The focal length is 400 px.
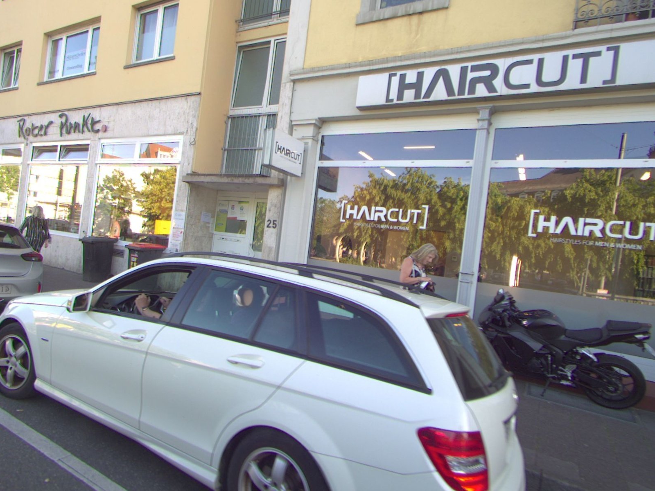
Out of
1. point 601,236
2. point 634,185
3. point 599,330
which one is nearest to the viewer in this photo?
point 599,330

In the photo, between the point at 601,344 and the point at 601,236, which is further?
the point at 601,236

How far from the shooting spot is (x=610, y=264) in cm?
943

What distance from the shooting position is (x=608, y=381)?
4614 mm

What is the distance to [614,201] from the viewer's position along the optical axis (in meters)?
9.51

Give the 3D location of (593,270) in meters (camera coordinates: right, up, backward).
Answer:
(6.17, -0.57, -9.56)

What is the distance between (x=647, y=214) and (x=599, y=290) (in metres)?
1.87

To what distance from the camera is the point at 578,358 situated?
473cm

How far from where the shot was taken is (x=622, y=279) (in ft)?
30.5

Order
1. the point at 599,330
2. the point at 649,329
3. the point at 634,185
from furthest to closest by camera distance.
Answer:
the point at 634,185 > the point at 599,330 > the point at 649,329

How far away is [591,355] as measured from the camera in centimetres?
466

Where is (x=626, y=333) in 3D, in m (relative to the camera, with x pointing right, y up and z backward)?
(3.24, -0.92, -4.47)

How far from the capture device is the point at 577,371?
476 centimetres

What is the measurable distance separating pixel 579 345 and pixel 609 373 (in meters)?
0.42

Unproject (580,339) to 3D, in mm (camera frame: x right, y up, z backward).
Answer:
(2916, -1041, -4722)

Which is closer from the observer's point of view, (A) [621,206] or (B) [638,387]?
(B) [638,387]

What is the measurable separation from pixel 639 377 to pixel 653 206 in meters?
6.32

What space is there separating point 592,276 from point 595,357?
590 cm

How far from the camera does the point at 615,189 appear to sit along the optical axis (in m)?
9.52

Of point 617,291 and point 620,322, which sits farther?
point 617,291

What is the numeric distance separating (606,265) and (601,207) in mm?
1286

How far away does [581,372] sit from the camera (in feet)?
15.5

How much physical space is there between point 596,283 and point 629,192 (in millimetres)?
2085
